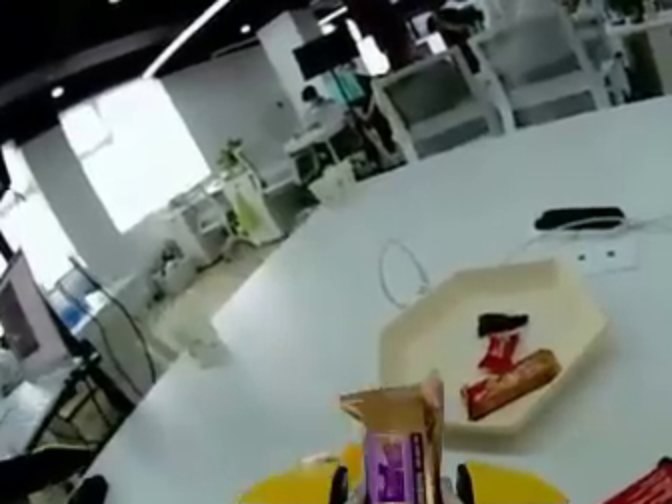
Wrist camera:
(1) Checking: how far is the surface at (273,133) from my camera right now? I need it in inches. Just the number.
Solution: 247
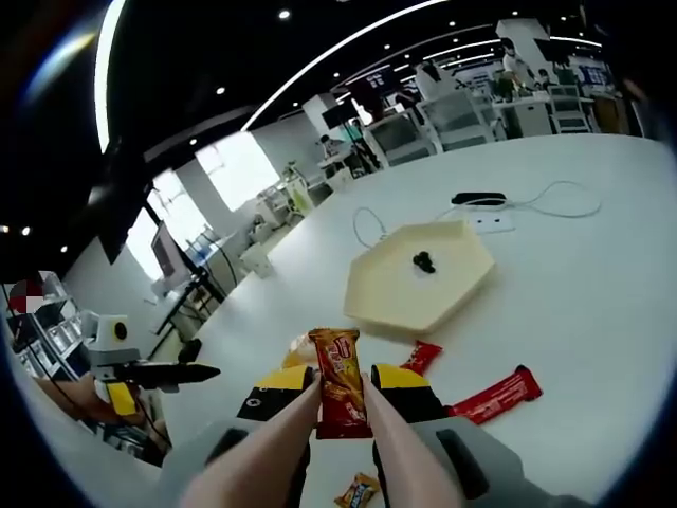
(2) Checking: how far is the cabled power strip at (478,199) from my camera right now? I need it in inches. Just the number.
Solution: 14
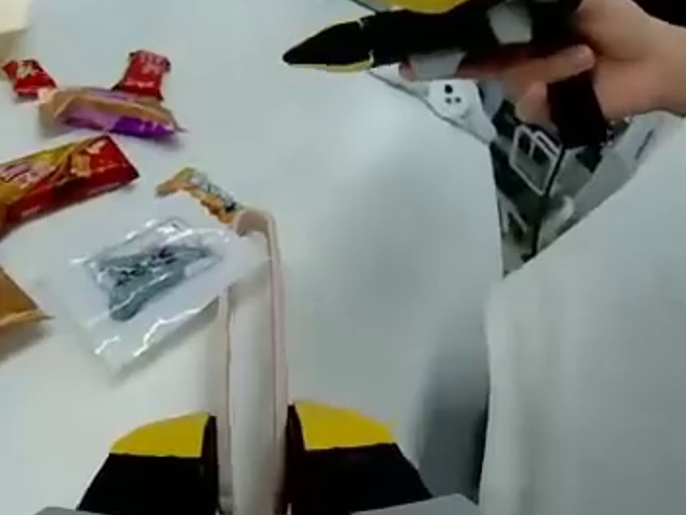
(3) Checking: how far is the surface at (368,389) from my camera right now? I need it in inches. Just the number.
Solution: 7
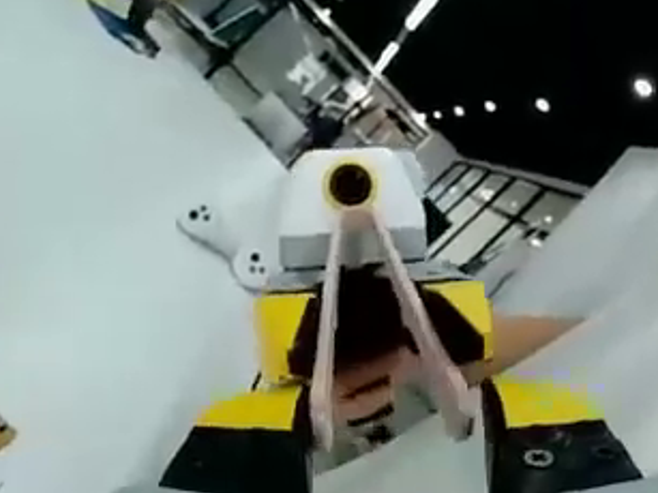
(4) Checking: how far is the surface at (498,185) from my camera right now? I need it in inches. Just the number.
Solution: 209
